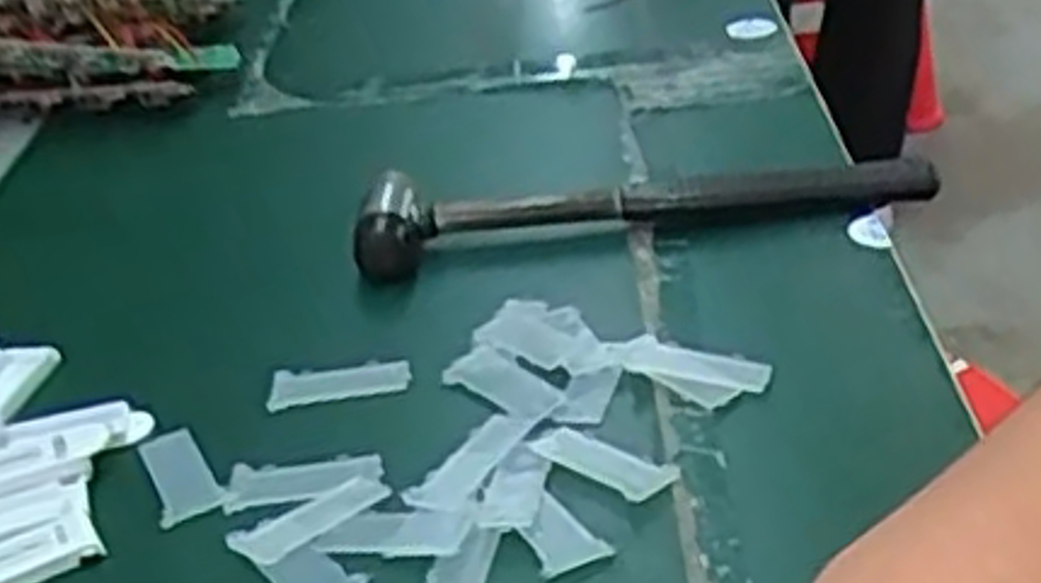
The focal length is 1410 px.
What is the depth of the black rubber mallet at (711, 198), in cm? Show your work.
Edges: (353, 250), (928, 161)
Actual size ≈ 24.3 cm
Apparent size = sqrt((928 - 353)^2 + (250 - 161)^2) = 582 px
Distance from the camera = focal length * actual size / apparent size = 1410 * 24.3 / 582 = 58.9 cm
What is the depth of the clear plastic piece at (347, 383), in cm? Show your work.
Edges: (269, 393), (411, 370)
Actual size ≈ 5.1 cm
Apparent size = sqrt((411 - 269)^2 + (393 - 370)^2) = 144 px
Distance from the camera = focal length * actual size / apparent size = 1410 * 5.1 / 144 = 49.9 cm
